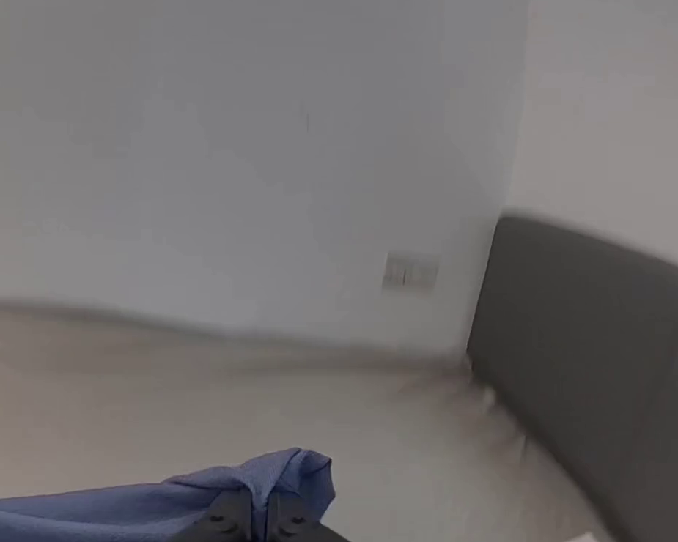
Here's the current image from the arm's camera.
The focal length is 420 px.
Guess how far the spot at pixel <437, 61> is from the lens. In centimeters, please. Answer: The camera is 119.8 cm from the spot at pixel <437, 61>.
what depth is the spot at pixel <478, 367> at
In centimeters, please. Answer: 127.0 cm or so.
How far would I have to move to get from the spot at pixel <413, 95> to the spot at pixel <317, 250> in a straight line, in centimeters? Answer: I get 56.2 cm.
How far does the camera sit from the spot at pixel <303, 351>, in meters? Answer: 1.251 m or so.
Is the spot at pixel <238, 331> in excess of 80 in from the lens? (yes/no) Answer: No
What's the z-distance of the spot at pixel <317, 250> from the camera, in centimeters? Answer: Somewhere near 125.5 cm.
